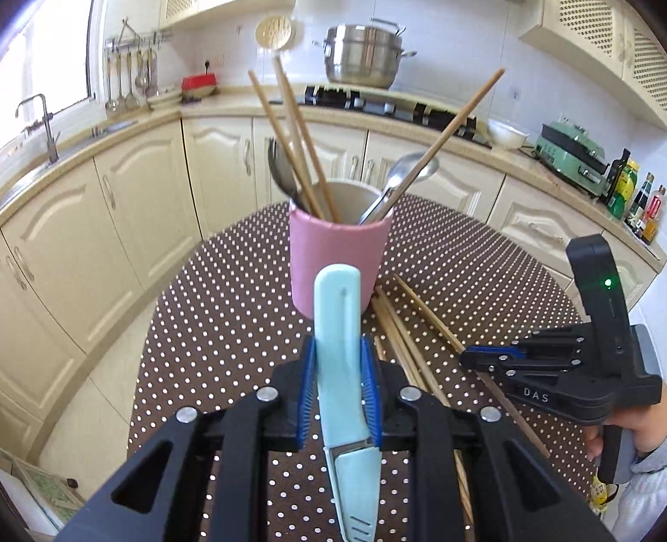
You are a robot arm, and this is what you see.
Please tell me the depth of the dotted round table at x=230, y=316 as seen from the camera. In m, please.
About 0.238 meters
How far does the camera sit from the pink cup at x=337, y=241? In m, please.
About 0.178 meters
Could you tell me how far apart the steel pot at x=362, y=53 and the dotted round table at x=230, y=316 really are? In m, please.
About 0.909 meters
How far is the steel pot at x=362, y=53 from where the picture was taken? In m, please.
About 0.669 meters
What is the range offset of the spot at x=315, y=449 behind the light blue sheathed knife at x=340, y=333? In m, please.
About 0.045 meters
